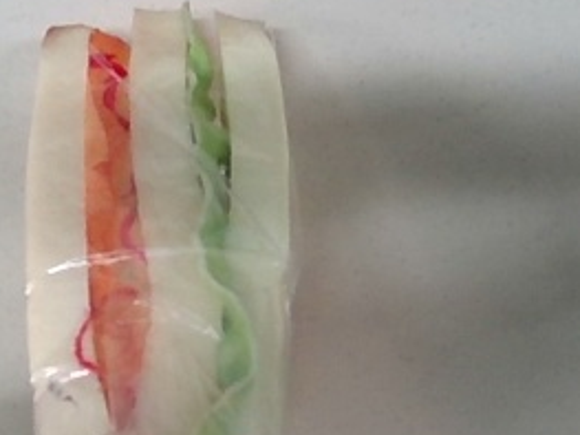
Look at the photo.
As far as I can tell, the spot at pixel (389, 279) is 22 cm from the camera.
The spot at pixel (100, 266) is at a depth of 13 cm.
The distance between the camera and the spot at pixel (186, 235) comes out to 14 cm.
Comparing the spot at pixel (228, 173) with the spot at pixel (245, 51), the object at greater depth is the spot at pixel (245, 51).
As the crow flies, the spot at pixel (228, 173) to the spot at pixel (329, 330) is 9 cm.
